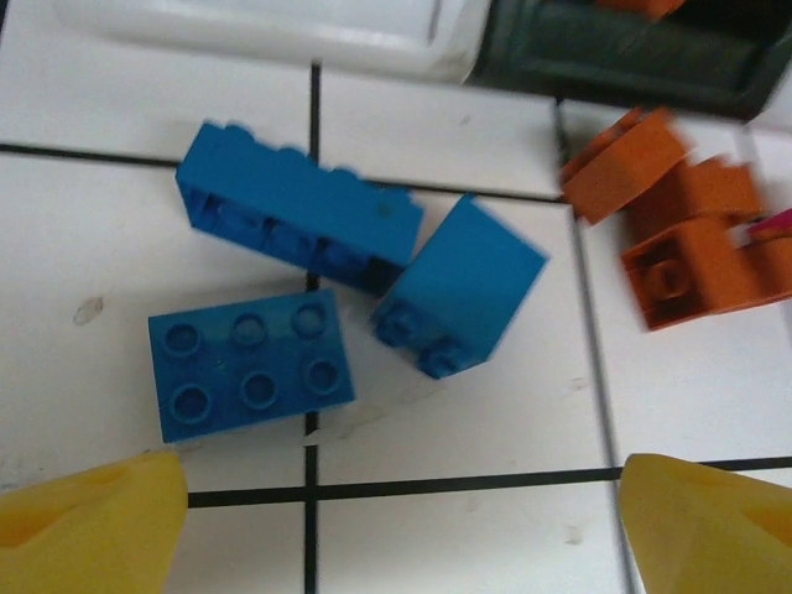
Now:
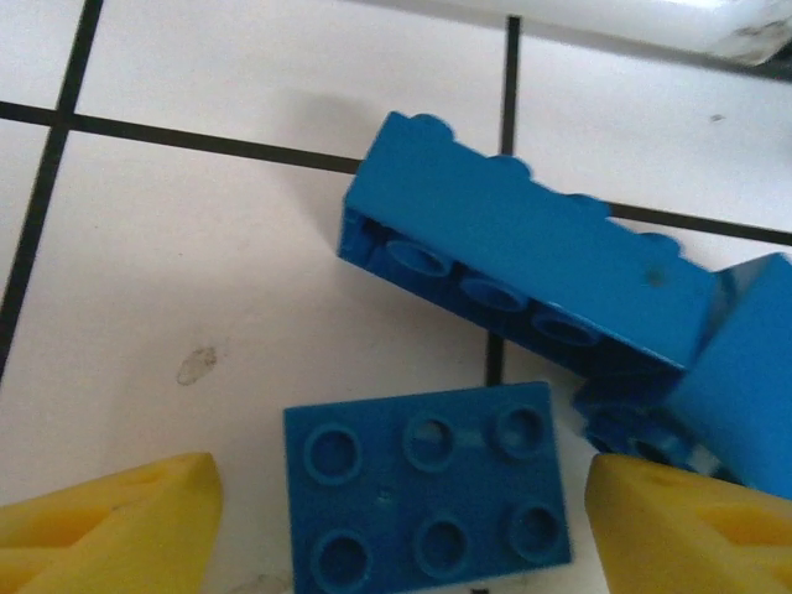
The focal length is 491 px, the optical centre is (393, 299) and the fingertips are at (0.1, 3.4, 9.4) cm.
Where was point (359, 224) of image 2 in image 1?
[200, 201]
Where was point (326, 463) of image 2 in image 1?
[177, 345]
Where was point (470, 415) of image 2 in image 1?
[277, 311]
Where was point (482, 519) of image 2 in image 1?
[286, 371]
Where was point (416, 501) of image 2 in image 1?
[242, 365]
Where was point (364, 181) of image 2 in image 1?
[188, 166]
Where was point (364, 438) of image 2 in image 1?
[202, 327]
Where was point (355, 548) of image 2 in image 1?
[200, 396]
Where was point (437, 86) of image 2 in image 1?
[260, 109]
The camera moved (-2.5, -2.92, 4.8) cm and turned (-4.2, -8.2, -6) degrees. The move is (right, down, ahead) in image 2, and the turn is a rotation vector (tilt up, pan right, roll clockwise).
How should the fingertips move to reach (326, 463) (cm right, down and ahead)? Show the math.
Match in image 1: (177, 345)
Lens distortion: small
With the camera's turn undone = (177, 345) rotated by (4.2, 8.2, 6) degrees = (255, 289)
Parallax in y = 289 - 463 = -174 px
Pixels from centre = 289 - 299 = -10 px
Depth = (focal length · move down - pixels from centre · move ahead) / parallax = (491 · (-2.92) - (-10) · 4.8) / (-174) = (-1433.72 - (-48)) / (-174) = -1385.72 / (-174) = 8.0 cm
Right of the camera = (x - centre x) · depth / focal length = (326 - 393) · 8.0 / 491 = -1.1 cm
Down from the camera = (y - centre y) · depth / focal length = (463 - 299) · 8.0 / 491 = 2.7 cm
From the fingertips = (right, down, depth) - fingertips = (-1.1, 2.7, 8.0) - (0.1, 3.4, 9.4) = (-1.2, -0.7, -1.4) cm
Between the fingers? maybe
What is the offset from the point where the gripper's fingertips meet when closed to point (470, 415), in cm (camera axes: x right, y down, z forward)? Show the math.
Match in image 1: (277, 311)
Lens distortion: small
With the camera's turn undone = (277, 311) rotated by (4.2, 8.2, 6) degrees = (350, 267)
Parallax in y = 267 - 415 = -148 px
Pixels from centre = 267 - 299 = -32 px
Depth = (focal length · move down - pixels from centre · move ahead) / parallax = (491 · (-2.92) - (-32) · 4.8) / (-148) = (-1433.72 - (-153.6)) / (-148) = -1280.12 / (-148) = 8.6 cm
Right of the camera = (x - centre x) · depth / focal length = (470 - 393) · 8.6 / 491 = 1.3 cm
Down from the camera = (y - centre y) · depth / focal length = (415 - 299) · 8.6 / 491 = 2.0 cm
From the fingertips = (right, down, depth) - fingertips = (1.3, 2.0, 8.6) - (0.1, 3.4, 9.4) = (1.2, -1.4, -0.8) cm
Between the fingers? maybe
